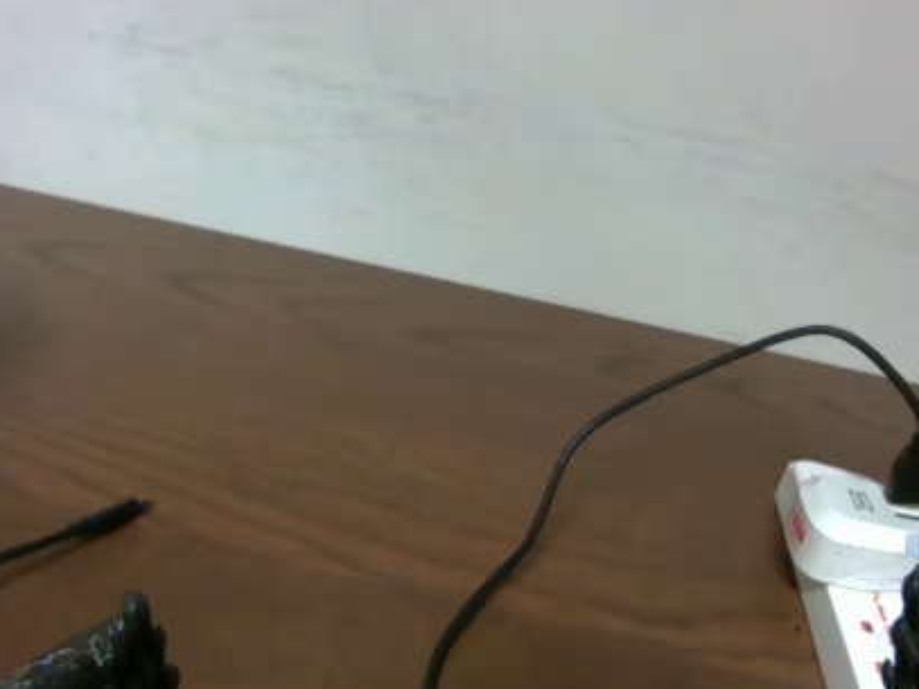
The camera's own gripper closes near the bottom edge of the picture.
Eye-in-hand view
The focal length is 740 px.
Input: How much more forward travel do the fingers need to be level with the white power strip at column 850, row 615 in centimeters? Reply in plain English.
Output: Counting only the direction the gripper points, the white power strip at column 850, row 615 is ahead of the jaw tips by 18.2 cm.
Input: How far does the white power strip at column 850, row 615 sit to either side of the jaws in centimeters? Reply in plain English.
Output: The left-right offset of the white power strip at column 850, row 615 with respect to the end effector is 14.6 cm to the right.
